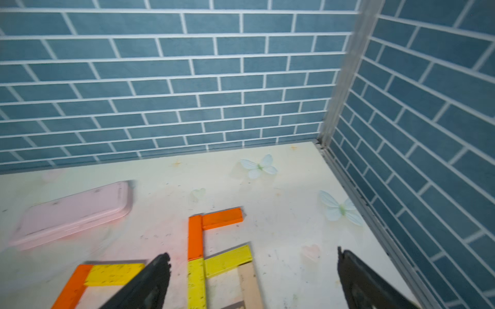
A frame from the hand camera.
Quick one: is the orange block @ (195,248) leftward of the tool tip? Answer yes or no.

yes

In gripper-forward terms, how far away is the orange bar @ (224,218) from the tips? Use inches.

9.3 inches

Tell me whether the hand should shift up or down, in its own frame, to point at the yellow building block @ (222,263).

down

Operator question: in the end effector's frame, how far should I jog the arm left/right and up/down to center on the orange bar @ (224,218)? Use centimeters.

left: 6.1 centimeters; down: 20.0 centimeters

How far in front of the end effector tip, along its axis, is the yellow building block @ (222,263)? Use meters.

0.153 meters

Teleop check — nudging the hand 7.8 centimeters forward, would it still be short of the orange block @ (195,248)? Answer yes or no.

yes

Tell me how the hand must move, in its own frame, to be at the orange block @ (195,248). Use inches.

left: 4.4 inches; down: 8.5 inches; forward: 6.9 inches

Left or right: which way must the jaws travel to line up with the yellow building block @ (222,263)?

left

